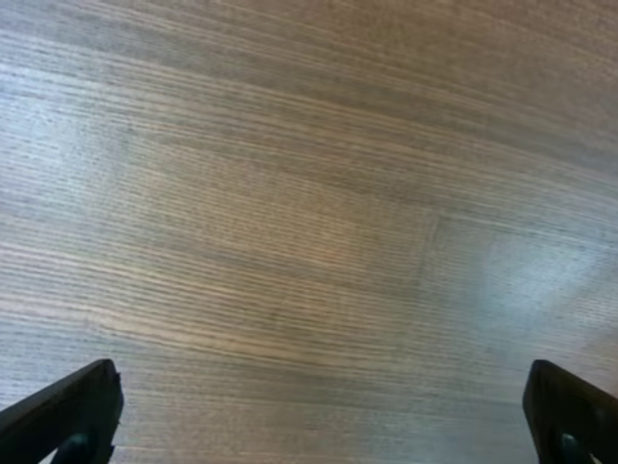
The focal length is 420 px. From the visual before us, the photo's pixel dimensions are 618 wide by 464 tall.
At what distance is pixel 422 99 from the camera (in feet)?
0.727

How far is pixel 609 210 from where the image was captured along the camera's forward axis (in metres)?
0.252

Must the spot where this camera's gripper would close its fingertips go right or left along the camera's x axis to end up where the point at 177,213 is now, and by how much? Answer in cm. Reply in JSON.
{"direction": "left", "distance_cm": 6.7}

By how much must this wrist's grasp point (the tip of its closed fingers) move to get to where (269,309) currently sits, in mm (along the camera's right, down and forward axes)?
(-23, 7, 125)

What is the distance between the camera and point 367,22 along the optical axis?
0.212 m

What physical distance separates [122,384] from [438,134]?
0.209 metres

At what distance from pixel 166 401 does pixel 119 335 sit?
0.042m

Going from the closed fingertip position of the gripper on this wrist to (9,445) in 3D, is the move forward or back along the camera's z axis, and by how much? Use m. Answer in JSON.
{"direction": "back", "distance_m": 0.030}

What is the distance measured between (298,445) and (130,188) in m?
0.163

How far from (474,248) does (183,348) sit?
0.168 m

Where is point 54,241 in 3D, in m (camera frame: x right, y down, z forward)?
(-0.118, 0.004, 0.198)

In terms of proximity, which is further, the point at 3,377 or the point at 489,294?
the point at 489,294

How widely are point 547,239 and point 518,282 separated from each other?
0.032 meters

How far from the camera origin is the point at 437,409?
246 millimetres

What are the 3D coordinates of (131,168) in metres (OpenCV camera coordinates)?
(-0.083, -0.030, 0.200)

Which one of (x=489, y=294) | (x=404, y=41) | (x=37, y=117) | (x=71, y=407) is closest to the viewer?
(x=71, y=407)

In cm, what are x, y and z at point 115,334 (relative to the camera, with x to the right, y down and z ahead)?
(-9.5, 5.0, 20.8)

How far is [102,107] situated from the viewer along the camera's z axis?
0.195 metres

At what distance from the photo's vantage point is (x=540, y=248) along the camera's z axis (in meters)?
0.246

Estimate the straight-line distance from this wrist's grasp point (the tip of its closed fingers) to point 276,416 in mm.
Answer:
150

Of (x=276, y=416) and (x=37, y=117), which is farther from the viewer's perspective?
(x=276, y=416)

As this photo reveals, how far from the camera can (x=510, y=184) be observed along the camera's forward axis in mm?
237

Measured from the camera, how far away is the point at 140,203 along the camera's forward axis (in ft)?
0.665

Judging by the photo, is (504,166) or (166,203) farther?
(504,166)

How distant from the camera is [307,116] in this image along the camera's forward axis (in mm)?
212

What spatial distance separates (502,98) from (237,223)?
0.162 m

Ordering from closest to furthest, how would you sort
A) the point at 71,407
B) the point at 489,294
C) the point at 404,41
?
the point at 71,407
the point at 404,41
the point at 489,294
